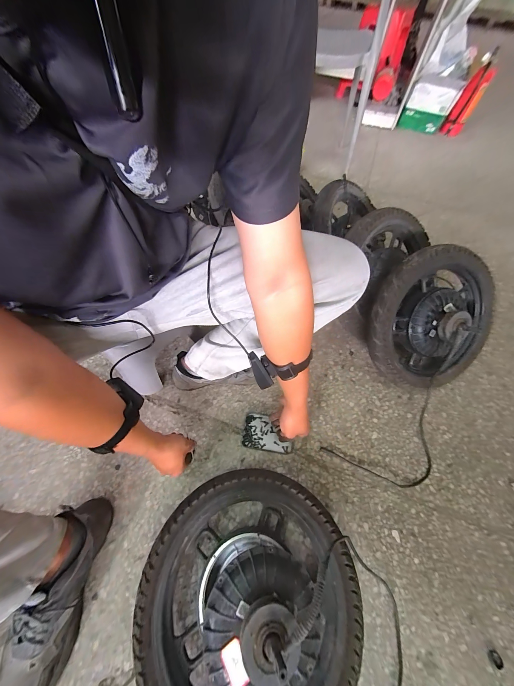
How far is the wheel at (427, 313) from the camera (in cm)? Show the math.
Endpoints: (436, 244), (435, 387)
True size ~ 37.6 cm
Size in pixels = sqrt((436 - 435)**2 + (387 - 244)**2) = 143 px
Focal length ~ 240 px
Depth = focal length * true size / size in pixels = 240 * 37.6 / 143 = 63.1 cm
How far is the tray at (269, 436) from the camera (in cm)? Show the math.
Endpoints: (242, 434), (292, 443)
True size ~ 13.5 cm
Size in pixels = sqrt((292 - 242)**2 + (443 - 434)**2) = 51 px
Depth = focal length * true size / size in pixels = 240 * 13.5 / 51 = 63.5 cm
